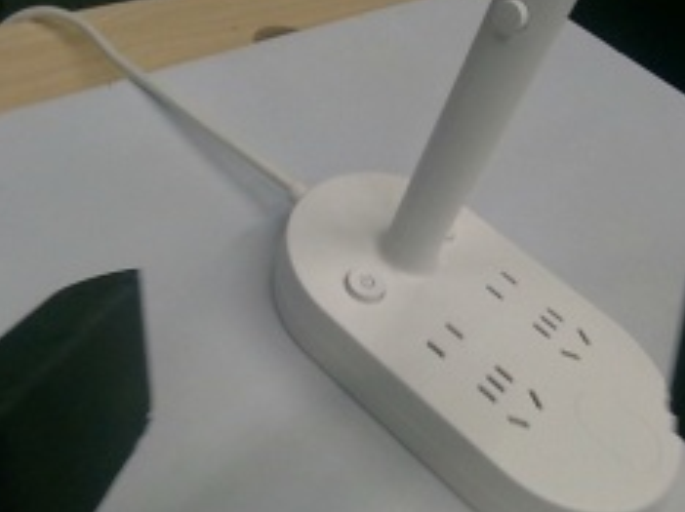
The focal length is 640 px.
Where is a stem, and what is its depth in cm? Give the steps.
Location: (469, 100)
Opposite edges: (463, 62), (522, 94)
Apparent size = sqrt((522 - 463)**2 + (94 - 62)**2) = 67 px
Actual size ~ 2.1 cm
Depth = focal length * actual size / apparent size = 640 * 2.1 / 67 = 20.1 cm
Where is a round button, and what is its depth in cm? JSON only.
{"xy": [367, 288], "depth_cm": 24.3}
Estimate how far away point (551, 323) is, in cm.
26.1
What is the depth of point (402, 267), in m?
0.26
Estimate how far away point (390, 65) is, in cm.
41.9
